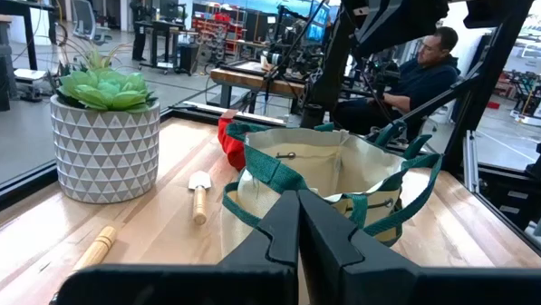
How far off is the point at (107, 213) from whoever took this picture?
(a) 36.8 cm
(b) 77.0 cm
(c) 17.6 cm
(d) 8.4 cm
a
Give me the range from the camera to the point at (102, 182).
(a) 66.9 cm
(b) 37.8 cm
b
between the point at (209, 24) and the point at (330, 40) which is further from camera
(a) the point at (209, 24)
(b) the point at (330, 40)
a
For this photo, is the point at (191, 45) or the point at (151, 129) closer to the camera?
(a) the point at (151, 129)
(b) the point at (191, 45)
a
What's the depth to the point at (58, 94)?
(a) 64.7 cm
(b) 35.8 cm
b
